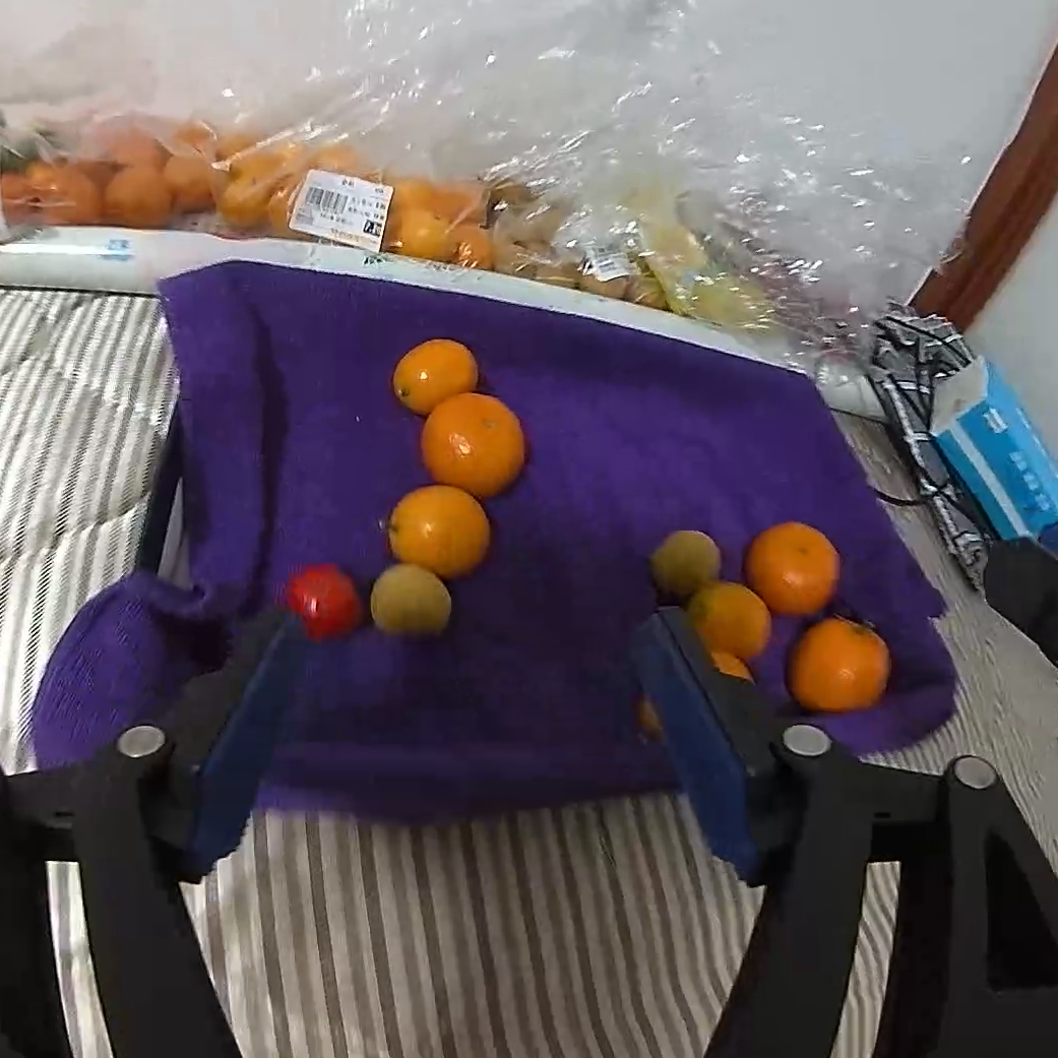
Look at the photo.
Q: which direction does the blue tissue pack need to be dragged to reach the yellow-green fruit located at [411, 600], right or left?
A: left
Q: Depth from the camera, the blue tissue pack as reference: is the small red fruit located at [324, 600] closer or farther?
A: closer
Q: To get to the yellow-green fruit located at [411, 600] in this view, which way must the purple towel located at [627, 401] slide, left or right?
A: left
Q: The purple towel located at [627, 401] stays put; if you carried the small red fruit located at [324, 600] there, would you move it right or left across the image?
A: right
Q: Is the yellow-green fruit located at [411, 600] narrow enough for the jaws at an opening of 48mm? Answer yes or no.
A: Yes
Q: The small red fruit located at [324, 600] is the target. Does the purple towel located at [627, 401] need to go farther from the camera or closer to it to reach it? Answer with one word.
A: closer
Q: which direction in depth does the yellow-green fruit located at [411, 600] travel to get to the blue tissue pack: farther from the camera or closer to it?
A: farther
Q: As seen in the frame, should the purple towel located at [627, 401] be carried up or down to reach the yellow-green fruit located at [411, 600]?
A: down
